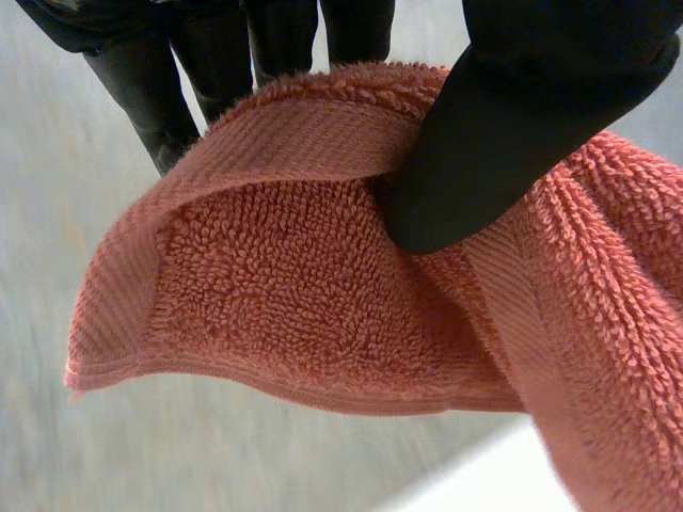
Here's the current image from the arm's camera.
The scene depth at point x=38, y=188 is 63.8 centimeters.
The range from the camera to point x=88, y=241 is 63.8 centimeters.
The segment joining point x=416, y=488 and point x=27, y=445 has a length of 56.7 centimeters.
distance from point x=88, y=241 to point x=342, y=480 is roughly 53.8 centimeters
Of point x=416, y=488 and point x=529, y=492, the lower depth value goes to point x=529, y=492.
The actual distance between point x=57, y=176 and point x=38, y=188 is close to 3.1 centimeters.
The distance from the camera to point x=342, y=480 is 64.6 centimeters.
